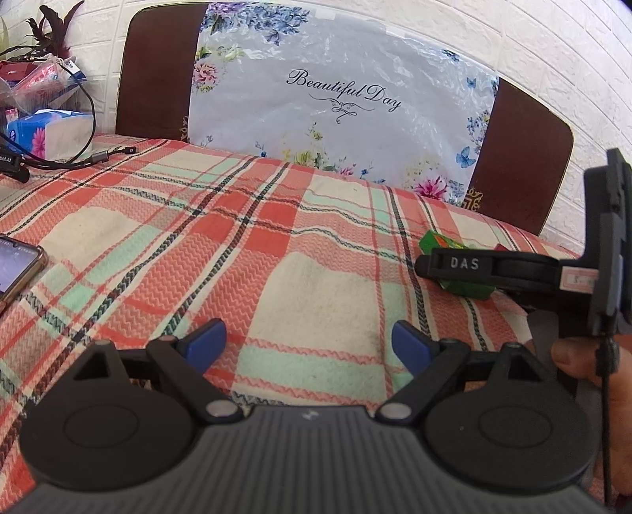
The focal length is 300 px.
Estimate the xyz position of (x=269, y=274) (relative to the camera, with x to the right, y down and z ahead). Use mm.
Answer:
(-26, 13, 197)

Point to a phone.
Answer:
(16, 269)

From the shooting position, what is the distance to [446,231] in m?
0.326

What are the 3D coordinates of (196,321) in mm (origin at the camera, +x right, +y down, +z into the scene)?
(-61, 36, 150)

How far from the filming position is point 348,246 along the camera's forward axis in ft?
0.814

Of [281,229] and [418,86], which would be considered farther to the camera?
[418,86]

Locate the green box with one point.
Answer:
[435, 241]

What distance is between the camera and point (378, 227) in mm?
288

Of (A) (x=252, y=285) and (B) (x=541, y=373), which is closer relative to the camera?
(B) (x=541, y=373)

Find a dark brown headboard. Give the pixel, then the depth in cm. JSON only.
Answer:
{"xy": [158, 71], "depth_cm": 37.7}

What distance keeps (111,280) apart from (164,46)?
1.395ft

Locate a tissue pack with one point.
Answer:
[51, 135]

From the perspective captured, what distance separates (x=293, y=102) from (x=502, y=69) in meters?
0.362

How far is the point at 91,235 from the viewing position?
0.602ft

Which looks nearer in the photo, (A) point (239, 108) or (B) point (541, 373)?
(B) point (541, 373)

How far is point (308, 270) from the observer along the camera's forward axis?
8.22 inches

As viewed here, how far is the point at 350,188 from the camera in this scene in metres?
0.368

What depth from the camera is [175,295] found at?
0.531 ft

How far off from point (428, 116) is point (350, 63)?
0.142m

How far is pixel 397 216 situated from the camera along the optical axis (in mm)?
328

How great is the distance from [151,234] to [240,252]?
7.3cm

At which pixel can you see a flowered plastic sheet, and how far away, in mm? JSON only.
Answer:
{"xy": [336, 103], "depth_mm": 393}

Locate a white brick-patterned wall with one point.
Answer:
(553, 48)
